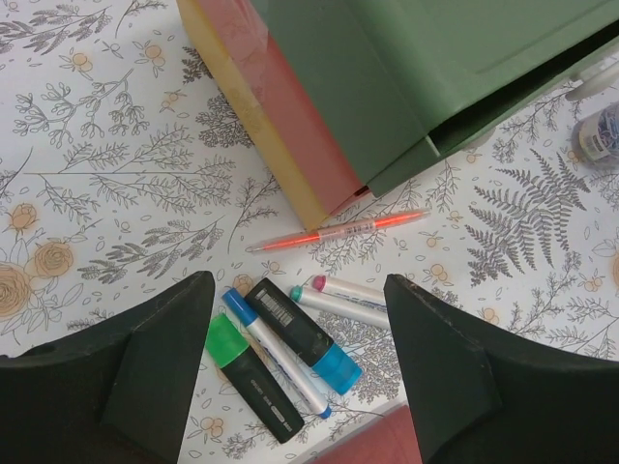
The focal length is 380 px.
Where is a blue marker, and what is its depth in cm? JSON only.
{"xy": [256, 328], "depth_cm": 28.7}
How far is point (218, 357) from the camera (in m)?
0.277
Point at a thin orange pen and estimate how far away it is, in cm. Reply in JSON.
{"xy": [366, 226], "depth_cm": 31.6}
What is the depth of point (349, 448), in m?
0.280
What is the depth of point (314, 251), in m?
0.312
